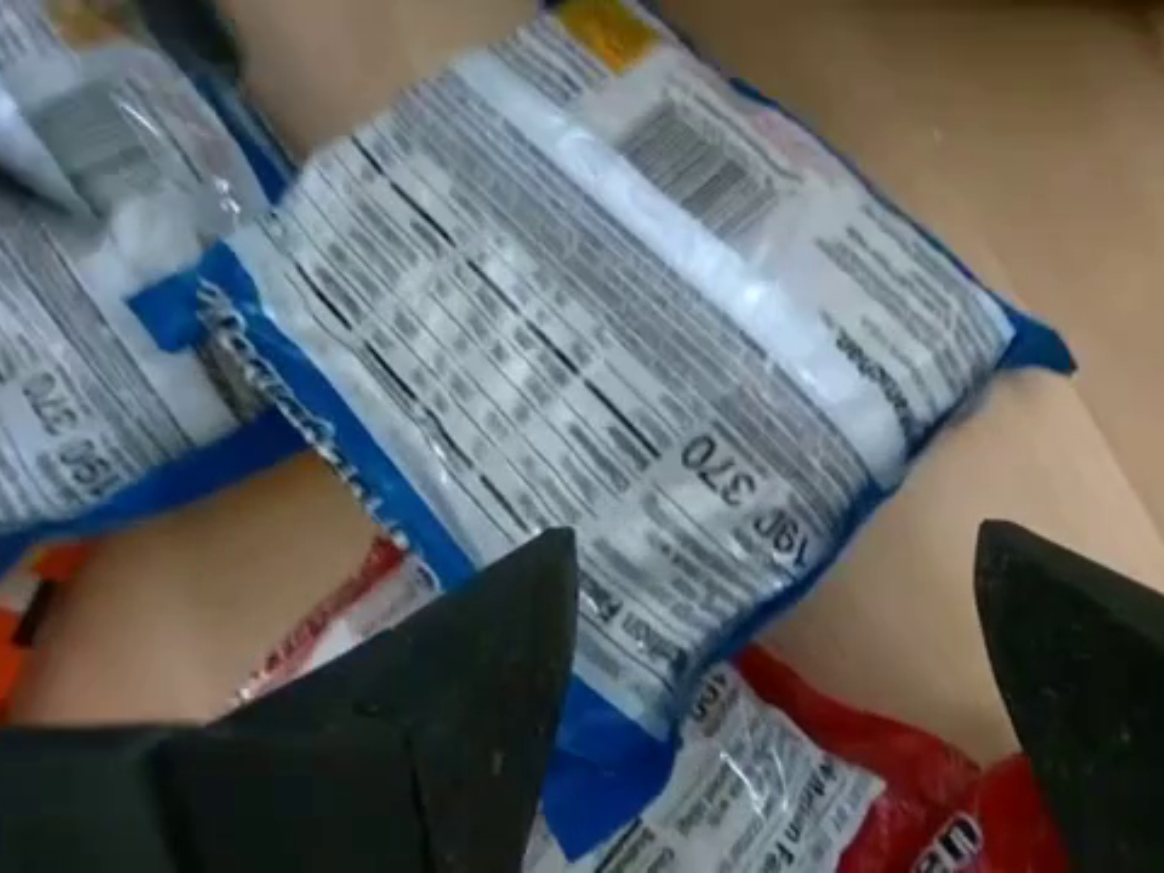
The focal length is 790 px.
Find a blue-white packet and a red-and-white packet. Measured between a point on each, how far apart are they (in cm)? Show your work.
Blue-white packet: pixel (580, 304), depth ≈ 12.9 cm
Red-and-white packet: pixel (774, 755), depth ≈ 13.1 cm
Difference across the image ≈ 8.1 cm
Depth difference = 13.1 - 12.9 = 0.2 cm
Straight-line distance = √(difference across the image² + depth difference²) = √(8.1² + 0.2²) = 8.1 cm
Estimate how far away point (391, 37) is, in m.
0.185
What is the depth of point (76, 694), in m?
0.170
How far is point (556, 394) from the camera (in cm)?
12.5
